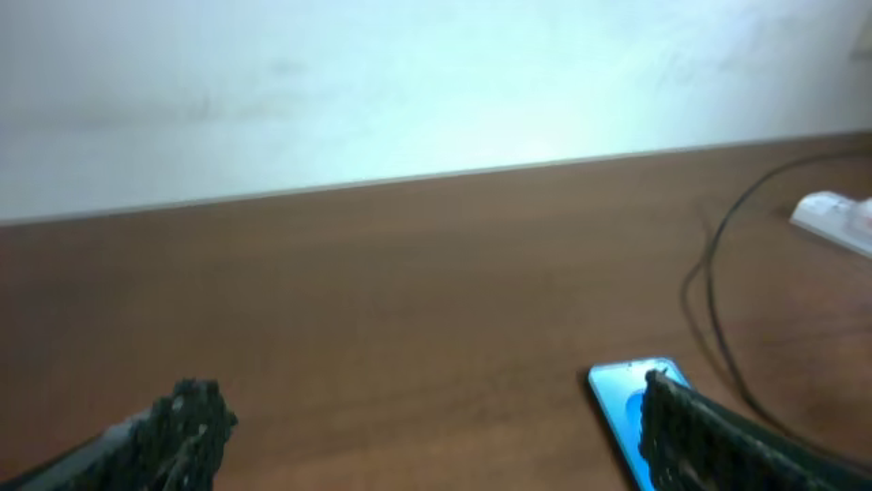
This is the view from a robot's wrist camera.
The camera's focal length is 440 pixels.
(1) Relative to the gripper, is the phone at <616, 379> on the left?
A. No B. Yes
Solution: A. No
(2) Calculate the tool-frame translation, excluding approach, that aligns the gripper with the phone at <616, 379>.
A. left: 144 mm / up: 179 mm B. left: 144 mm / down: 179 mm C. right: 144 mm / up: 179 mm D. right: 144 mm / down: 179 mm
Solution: D. right: 144 mm / down: 179 mm
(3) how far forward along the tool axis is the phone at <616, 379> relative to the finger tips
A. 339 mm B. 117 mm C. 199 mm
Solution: C. 199 mm
